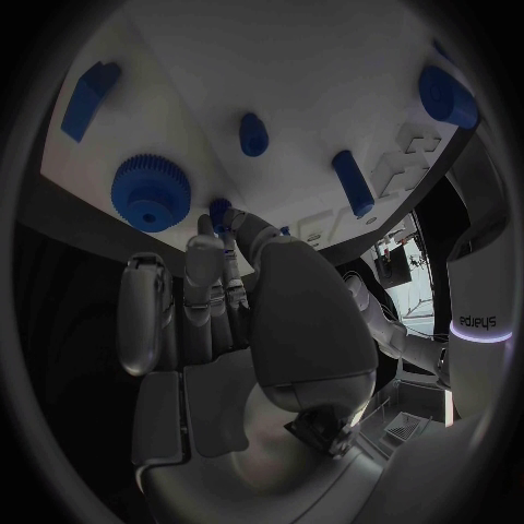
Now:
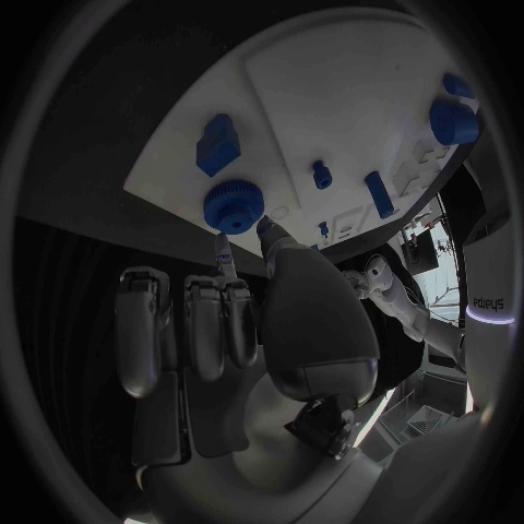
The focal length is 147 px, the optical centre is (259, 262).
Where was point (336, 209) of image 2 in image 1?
[299, 209]
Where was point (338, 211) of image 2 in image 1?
[302, 212]
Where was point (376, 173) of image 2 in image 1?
[347, 152]
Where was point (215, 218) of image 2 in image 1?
[125, 208]
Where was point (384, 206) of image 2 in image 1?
[361, 197]
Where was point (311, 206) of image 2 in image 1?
[257, 198]
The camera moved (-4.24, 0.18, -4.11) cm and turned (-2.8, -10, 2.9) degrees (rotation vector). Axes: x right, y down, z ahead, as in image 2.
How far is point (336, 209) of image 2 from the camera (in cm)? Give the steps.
Same point in image 1: (299, 209)
Lens distortion: too large to triangulate
Depth by eye ≈ 19.6 cm
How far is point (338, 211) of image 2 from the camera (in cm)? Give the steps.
Same point in image 1: (302, 212)
Lens distortion: too large to triangulate
Depth by eye ≈ 20.4 cm
